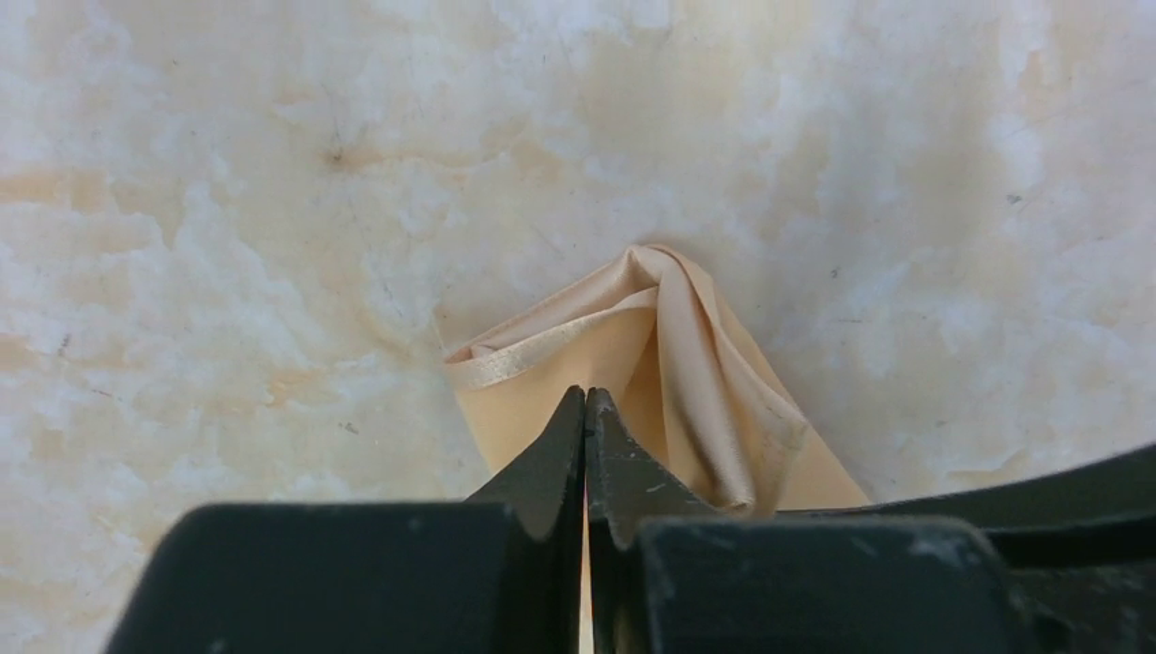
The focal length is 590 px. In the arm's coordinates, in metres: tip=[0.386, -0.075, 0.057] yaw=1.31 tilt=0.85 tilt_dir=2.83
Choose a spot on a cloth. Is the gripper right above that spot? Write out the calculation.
Cloth: at (640, 334)
Going straight down, the gripper lands at: (580, 385)
Gap right in the picture ≈ 0.017 m
Gap up in the picture ≈ 0.016 m
Picture right, in the arm's axes = (cos(yaw), sin(yaw)) = (cos(1.31), sin(1.31)) = (0.258, 0.966)
Picture up, in the arm's axes = (-sin(yaw), cos(yaw)) = (-0.966, 0.258)
Move = gap right · picture right + gap up · picture up = 0.017 · (0.258, 0.966) + 0.016 · (-0.966, 0.258) = (-0.011, 0.021) m
Target = tip + move = (0.386, -0.075) + (-0.011, 0.021) = (0.375, -0.054) m
Length of the move = √((-0.011)² + 0.021²) = 0.024 m
Lined up (within 0.02 m)? 0.024 ≥ 0.02, so no
